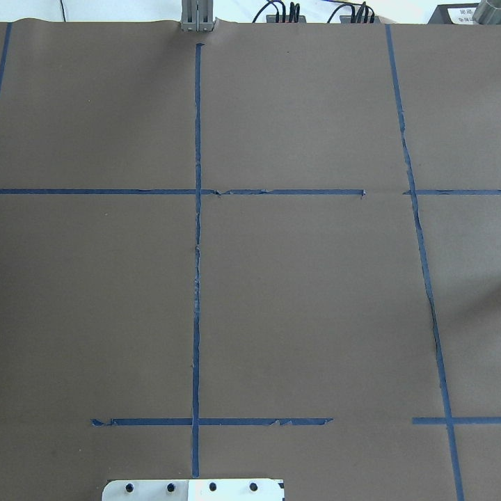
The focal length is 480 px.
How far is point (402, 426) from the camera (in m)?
0.757
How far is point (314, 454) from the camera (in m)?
0.742
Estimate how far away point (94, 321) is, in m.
0.815
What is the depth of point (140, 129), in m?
0.948
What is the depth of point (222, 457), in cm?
73.9
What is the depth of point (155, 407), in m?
0.764
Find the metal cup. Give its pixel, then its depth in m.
(490, 12), 1.068 m
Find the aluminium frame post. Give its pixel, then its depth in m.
(197, 15), 0.989 m
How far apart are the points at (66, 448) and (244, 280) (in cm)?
39.0
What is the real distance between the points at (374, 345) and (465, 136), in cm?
46.7
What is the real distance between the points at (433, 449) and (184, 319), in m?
0.439
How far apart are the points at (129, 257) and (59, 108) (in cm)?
35.3
